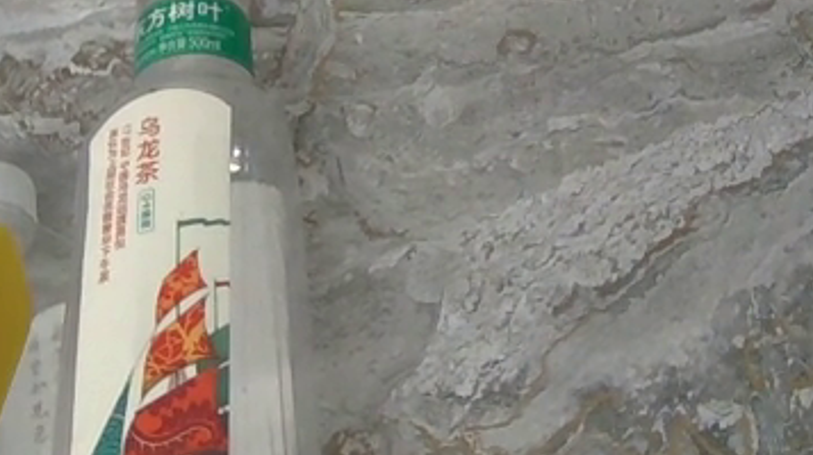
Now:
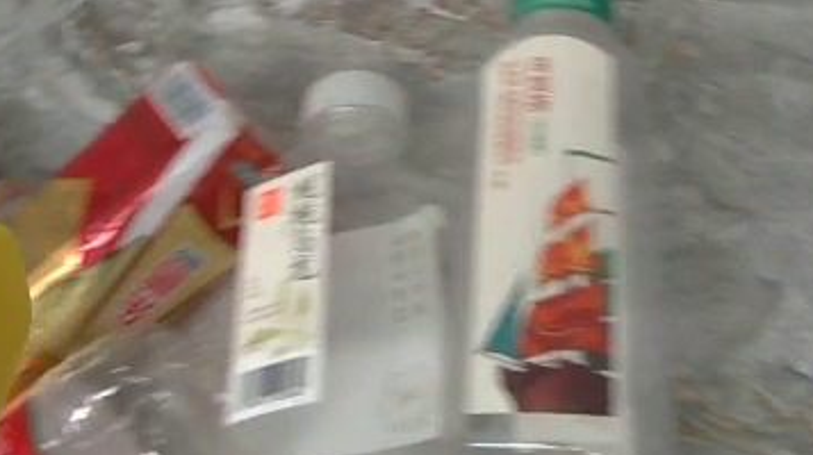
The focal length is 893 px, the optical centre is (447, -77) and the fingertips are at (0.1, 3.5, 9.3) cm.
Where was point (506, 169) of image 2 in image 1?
[113, 256]
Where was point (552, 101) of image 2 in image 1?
[160, 167]
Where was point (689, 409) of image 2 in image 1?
out of view
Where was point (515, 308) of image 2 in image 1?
[119, 420]
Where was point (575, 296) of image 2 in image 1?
[184, 392]
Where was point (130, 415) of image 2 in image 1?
out of view
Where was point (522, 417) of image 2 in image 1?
out of view
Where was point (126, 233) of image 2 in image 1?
out of view
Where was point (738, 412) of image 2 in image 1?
[401, 454]
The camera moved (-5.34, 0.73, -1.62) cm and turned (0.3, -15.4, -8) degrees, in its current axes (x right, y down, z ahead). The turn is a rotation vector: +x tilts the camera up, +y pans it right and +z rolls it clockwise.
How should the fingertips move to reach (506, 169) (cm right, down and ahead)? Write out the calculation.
Match in image 1: (113, 256)
Lens distortion: small
Without the rotation = (113, 256) rotated by (-0.3, 15.4, 8) degrees = (326, 209)
Shift in x = 326 - 506 = -180 px
Pixels from centre = 326 - 447 = -121 px
Depth = (focal length * move right - pixels from centre * move ahead) / shift = (893 * (-5.34) - (-121) * (-1.62)) / (-180) = (-4768.62 - 196.02) / (-180) = -4964.64 / (-180) = 27.6 cm
Right of the camera = (x - centre x) * depth / focal length = (506 - 447) * 27.6 / 893 = 1.8 cm
Down from the camera = (y - centre y) * depth / focal length = (169 - (-77)) * 27.6 / 893 = 7.6 cm
Offset = (right, down, depth) - fingertips = (1.8, 7.6, 27.6) - (0.1, 3.5, 9.3) = (1.7, 4.1, 18.3) cm
If I closed now, would that point be between the fingertips? no
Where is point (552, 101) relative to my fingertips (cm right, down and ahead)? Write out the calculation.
Match in image 1: (160, 167)
Lens distortion: small
Without the rotation = (160, 167) rotated by (-0.3, 15.4, 8) degrees = (379, 135)
Shift in x = 379 - 552 = -173 px
Pixels from centre = 379 - 447 = -68 px
Depth = (focal length * move right - pixels from centre * move ahead) / shift = (893 * (-5.34) - (-68) * (-1.62)) / (-173) = (-4768.62 - 110.16) / (-173) = -4878.78 / (-173) = 28.2 cm
Right of the camera = (x - centre x) * depth / focal length = (552 - 447) * 28.2 / 893 = 3.3 cm
Down from the camera = (y - centre y) * depth / focal length = (101 - (-77)) * 28.2 / 893 = 5.6 cm
Offset = (right, down, depth) - fingertips = (3.3, 5.6, 28.2) - (0.1, 3.5, 9.3) = (3.2, 2.1, 18.9) cm
If I closed now, would that point be between the fingertips? no
